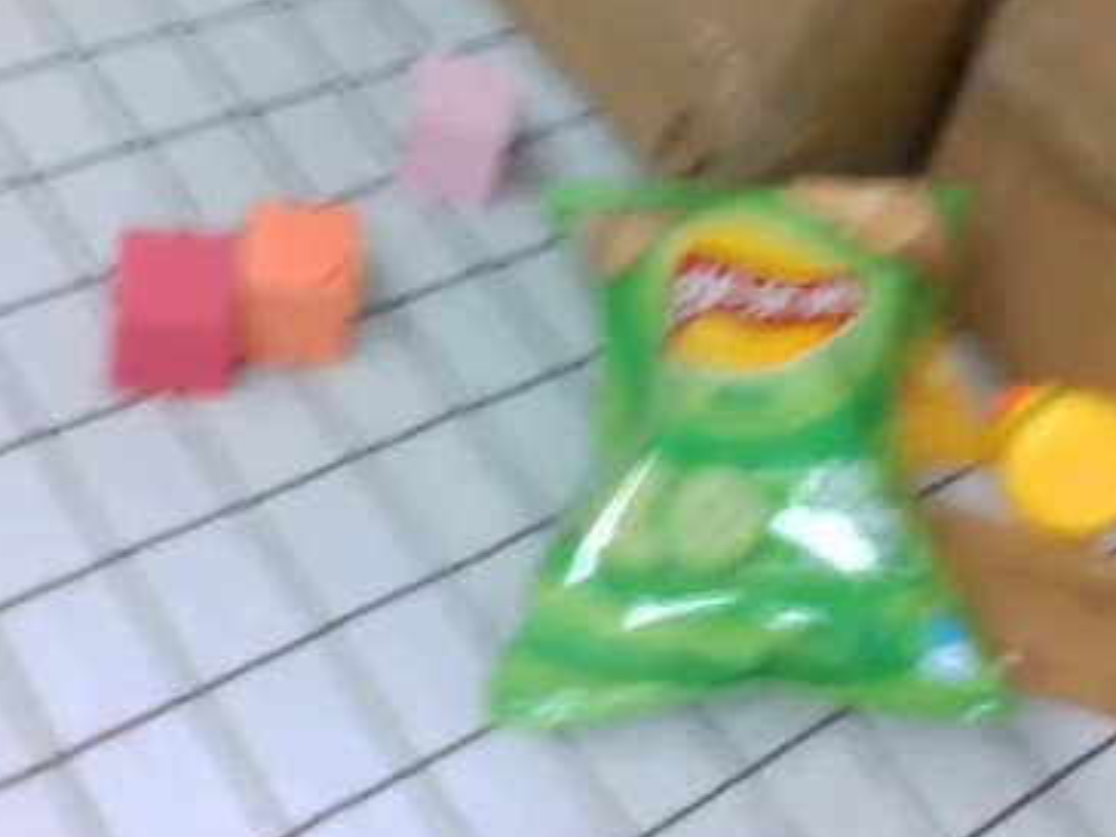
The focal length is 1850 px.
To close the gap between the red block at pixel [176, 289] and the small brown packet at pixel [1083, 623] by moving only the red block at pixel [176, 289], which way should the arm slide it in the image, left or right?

right

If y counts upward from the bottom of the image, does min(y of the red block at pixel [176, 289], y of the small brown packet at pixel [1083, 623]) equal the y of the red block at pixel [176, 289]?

no

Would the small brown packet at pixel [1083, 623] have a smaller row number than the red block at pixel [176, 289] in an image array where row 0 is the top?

no

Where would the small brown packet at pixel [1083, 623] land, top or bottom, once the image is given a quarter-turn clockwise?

bottom

